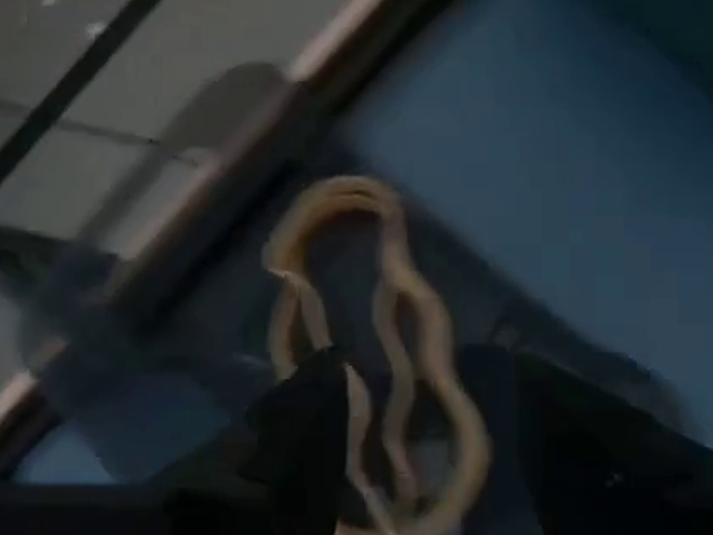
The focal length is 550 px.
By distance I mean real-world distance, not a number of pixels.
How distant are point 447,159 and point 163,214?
0.13 metres

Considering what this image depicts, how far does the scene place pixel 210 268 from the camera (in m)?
0.26

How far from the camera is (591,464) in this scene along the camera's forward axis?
7.1cm

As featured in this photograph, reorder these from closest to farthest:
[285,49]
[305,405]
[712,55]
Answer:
[305,405] < [712,55] < [285,49]

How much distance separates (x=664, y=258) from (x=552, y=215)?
4.9cm

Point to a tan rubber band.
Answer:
(371, 354)

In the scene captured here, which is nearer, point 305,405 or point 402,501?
point 305,405

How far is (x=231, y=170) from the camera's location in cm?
23.4

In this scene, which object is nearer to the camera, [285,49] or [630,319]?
[630,319]

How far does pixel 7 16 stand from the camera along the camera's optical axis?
1.51 meters

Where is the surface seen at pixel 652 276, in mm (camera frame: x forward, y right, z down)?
(224, 125, 4)

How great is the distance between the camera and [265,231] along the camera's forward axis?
25.7 cm

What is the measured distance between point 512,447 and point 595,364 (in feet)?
0.16

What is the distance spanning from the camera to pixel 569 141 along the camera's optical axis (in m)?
0.24

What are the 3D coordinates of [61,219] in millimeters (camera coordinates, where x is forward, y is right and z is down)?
(1359, -712, -116)

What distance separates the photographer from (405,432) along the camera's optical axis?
0.23 meters

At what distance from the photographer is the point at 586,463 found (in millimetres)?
73

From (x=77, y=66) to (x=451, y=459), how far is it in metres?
1.53
